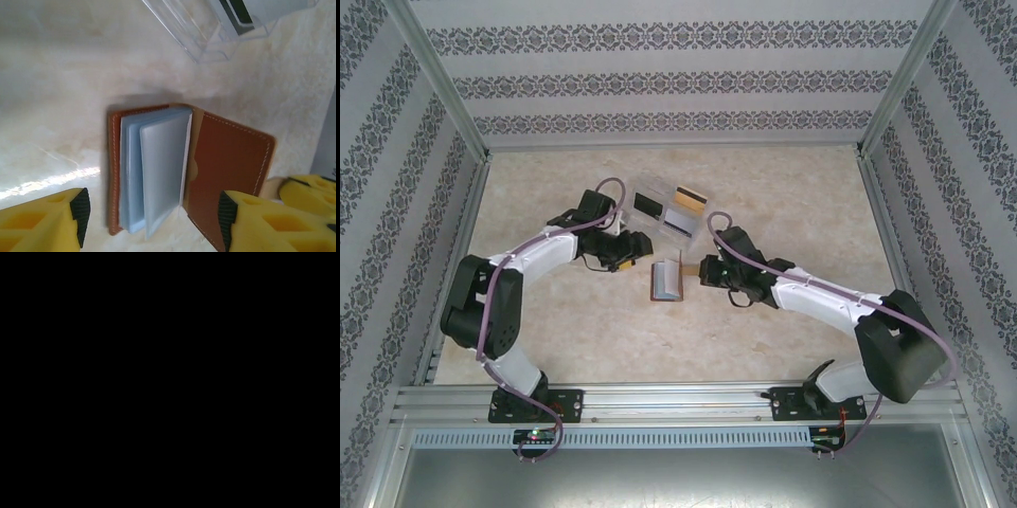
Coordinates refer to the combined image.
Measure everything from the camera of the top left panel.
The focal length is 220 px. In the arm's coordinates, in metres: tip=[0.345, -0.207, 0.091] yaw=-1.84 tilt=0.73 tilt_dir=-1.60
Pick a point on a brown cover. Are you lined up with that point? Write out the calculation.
Brown cover: pixel (232, 169)
Where the gripper would land if it went straight down: (80, 145)
Gap right in the image: about 0.084 m
Gap up in the image: about -0.020 m
Image right, in the arm's axes = (cos(yaw), sin(yaw)) = (cos(-1.84), sin(-1.84)) = (-0.266, -0.964)
Image up, in the arm's axes = (-sin(yaw), cos(yaw)) = (0.964, -0.266)
Move = gap right * image right + gap up * image up = 0.084 * (-0.266, -0.964) + (-0.020) * (0.964, -0.266) = (-0.042, -0.076) m
Goal = tip + move = (0.345, -0.207) + (-0.042, -0.076) = (0.303, -0.283) m
Length of the move = sqrt((-0.042)^2 + (-0.076)^2) = 0.087 m
Lined up (within 0.02 m)? 0.087 >= 0.02, so no
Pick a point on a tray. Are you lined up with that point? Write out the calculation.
Tray: pixel (196, 25)
Where the gripper would land if it went straight down: (80, 145)
Gap right in the image: about 0.107 m
Gap up in the image: about 0.082 m
Image right, in the arm's axes = (cos(yaw), sin(yaw)) = (cos(-1.84), sin(-1.84)) = (-0.266, -0.964)
Image up, in the arm's axes = (-sin(yaw), cos(yaw)) = (0.964, -0.266)
Move = gap right * image right + gap up * image up = 0.107 * (-0.266, -0.964) + 0.082 * (0.964, -0.266) = (0.051, -0.125) m
Goal = tip + move = (0.345, -0.207) + (0.051, -0.125) = (0.396, -0.332) m
Length of the move = sqrt(0.051^2 + (-0.125)^2) = 0.135 m
Lined up (within 0.02 m)? 0.135 >= 0.02, so no
